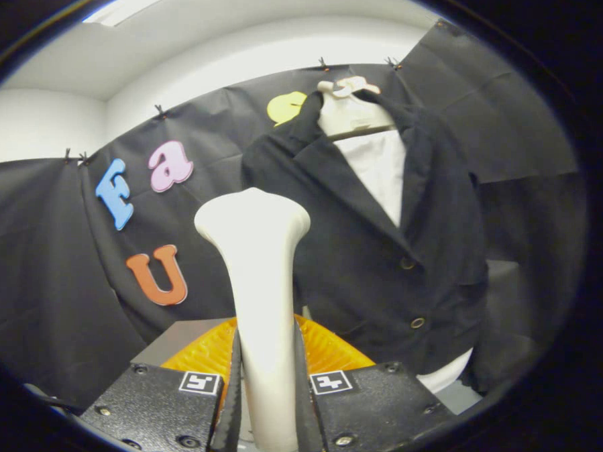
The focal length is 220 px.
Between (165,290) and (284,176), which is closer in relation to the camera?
(284,176)

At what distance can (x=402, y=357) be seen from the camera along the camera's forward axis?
26.5cm

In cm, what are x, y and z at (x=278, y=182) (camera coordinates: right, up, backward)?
(-3.2, 7.5, -31.3)

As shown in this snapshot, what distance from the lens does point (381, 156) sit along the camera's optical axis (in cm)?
31.0

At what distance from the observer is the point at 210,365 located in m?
0.07

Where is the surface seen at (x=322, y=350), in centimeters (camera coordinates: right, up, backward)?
(1.3, -7.1, -9.1)

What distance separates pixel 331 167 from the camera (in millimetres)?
288

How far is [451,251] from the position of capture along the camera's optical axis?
283 millimetres

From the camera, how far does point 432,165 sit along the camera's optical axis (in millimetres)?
285

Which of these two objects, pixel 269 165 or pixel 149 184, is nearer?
pixel 269 165

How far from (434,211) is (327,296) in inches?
8.72

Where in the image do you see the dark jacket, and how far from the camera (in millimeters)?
(371, 255), 287 millimeters

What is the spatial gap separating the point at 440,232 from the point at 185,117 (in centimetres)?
96.6

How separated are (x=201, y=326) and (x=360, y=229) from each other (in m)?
0.64

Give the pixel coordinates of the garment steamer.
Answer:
(259, 281)

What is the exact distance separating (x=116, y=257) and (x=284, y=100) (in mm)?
1083

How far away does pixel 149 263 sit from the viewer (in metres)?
0.76

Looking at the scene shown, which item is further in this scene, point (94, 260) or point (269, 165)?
point (94, 260)

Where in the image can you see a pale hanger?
(348, 110)

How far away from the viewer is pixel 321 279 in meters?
0.30
